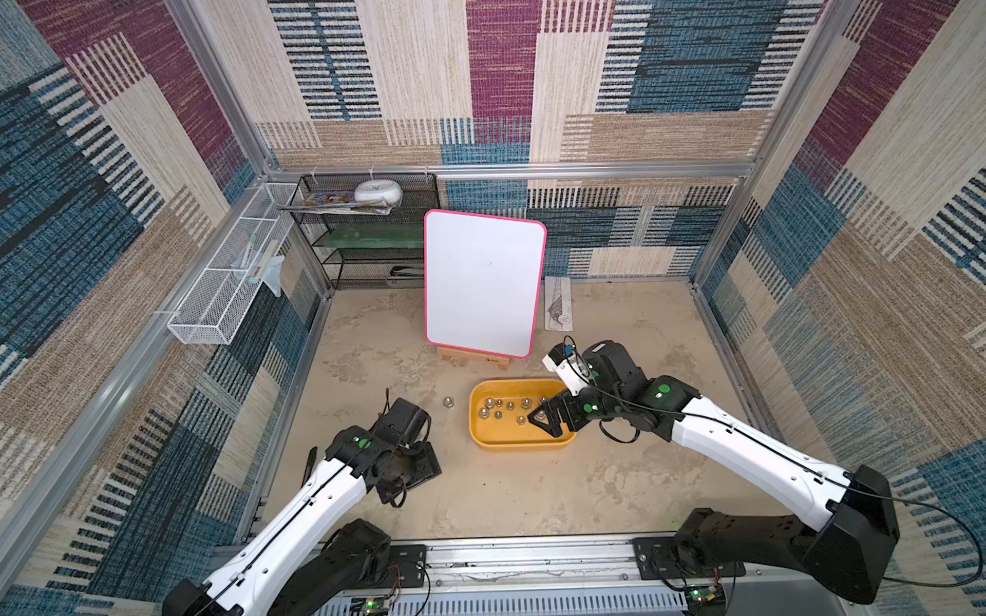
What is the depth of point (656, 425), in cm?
54.8
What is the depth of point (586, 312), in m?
1.155
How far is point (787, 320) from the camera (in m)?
0.897
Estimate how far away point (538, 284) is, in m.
0.898
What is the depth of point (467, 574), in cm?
74.5
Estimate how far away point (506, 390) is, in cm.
97.5
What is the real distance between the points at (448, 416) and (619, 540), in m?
0.452
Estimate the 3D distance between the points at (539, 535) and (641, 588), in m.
0.204
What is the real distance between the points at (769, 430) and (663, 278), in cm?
52.6
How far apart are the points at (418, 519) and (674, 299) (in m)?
0.940
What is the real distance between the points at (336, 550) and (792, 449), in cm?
65.3
